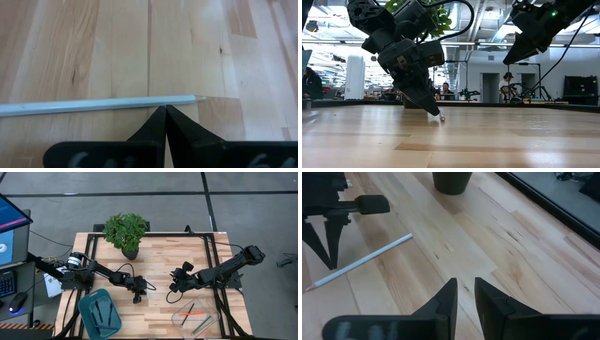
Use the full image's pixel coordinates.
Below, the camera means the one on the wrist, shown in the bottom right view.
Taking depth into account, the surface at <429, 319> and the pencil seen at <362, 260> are 25.8 centimetres apart.
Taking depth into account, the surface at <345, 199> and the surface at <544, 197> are 47.0 centimetres apart.
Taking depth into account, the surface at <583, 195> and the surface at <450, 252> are 261.4 centimetres apart.
